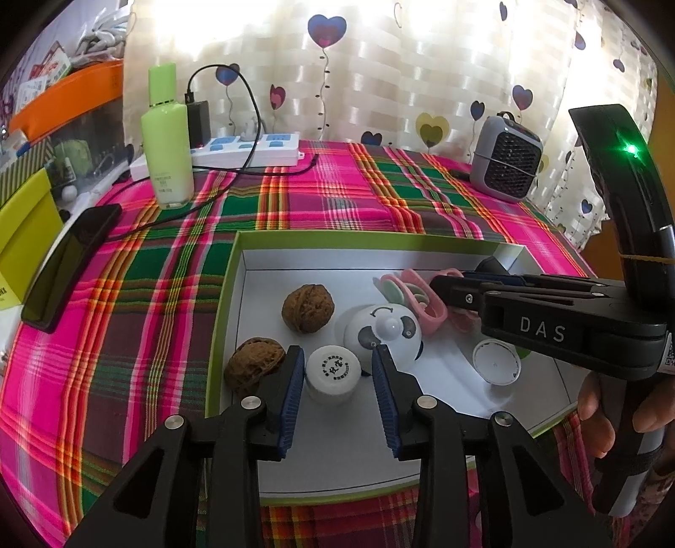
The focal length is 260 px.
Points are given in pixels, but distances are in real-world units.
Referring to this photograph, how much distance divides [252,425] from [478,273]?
0.176 m

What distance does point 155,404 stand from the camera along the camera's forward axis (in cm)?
10.7

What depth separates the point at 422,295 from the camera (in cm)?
16.2

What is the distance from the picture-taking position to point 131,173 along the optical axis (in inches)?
10.23

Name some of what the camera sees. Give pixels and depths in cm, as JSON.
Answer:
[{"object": "white cap", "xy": [496, 363], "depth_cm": 12.9}, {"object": "small white jar", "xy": [333, 373], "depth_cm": 11.7}, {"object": "pink clips", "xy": [422, 295], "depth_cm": 16.1}]

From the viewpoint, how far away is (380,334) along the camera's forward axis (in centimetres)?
13.3

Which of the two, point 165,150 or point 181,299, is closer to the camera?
point 181,299

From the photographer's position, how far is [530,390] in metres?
0.135

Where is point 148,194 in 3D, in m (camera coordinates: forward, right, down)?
(0.243, -0.233, -0.113)

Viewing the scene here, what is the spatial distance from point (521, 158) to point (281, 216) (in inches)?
14.13

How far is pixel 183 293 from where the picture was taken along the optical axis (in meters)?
0.157

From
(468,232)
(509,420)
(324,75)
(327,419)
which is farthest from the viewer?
(324,75)

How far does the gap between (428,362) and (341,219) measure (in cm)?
14.8

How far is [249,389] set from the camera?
0.349 feet

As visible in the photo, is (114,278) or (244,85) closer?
(114,278)

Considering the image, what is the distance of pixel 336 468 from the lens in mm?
102

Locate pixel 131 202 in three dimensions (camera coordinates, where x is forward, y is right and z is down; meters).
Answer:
(0.232, -0.251, -0.103)

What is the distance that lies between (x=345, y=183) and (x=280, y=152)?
94mm
